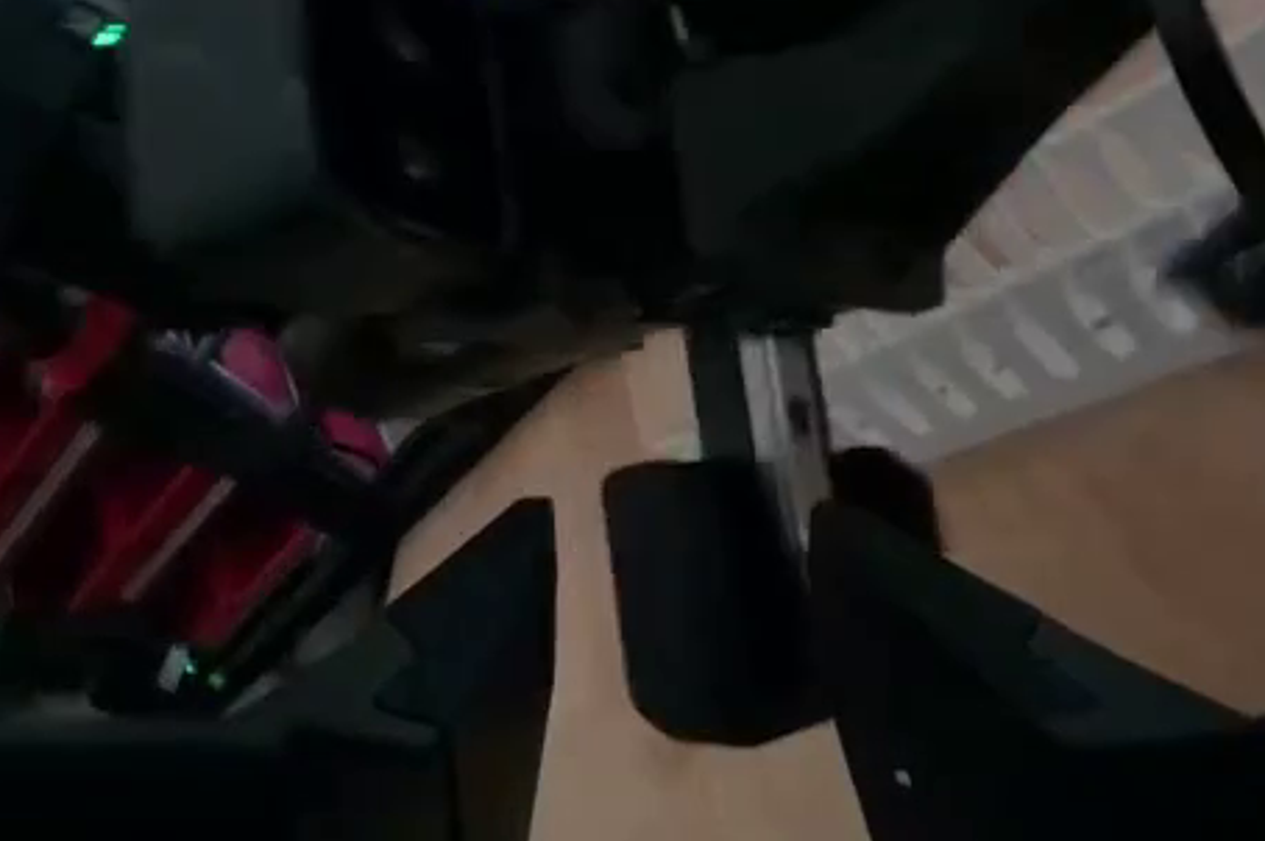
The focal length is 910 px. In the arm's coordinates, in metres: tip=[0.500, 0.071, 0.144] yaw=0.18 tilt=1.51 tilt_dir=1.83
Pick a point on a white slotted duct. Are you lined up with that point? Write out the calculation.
White slotted duct: at (1062, 327)
Spot straight below the gripper: (773, 619)
Gap right in the picture ≈ 0.059 m
Gap up in the picture ≈ 0.142 m
Picture right, in the arm's axes = (cos(yaw), sin(yaw)) = (cos(0.18), sin(0.18)) = (0.984, 0.179)
Picture up, in the arm's axes = (-sin(yaw), cos(yaw)) = (-0.179, 0.984)
Move = gap right × picture right + gap up × picture up = 0.059 × (0.984, 0.179) + 0.142 × (-0.179, 0.984) = (0.033, 0.150) m
Target = tip + move = (0.500, 0.071) + (0.033, 0.150) = (0.533, 0.221) m
Distance to move = √(0.033² + 0.150²) = 0.154 m
Lined up (within 0.02 m)? 0.154 ≥ 0.02, so no
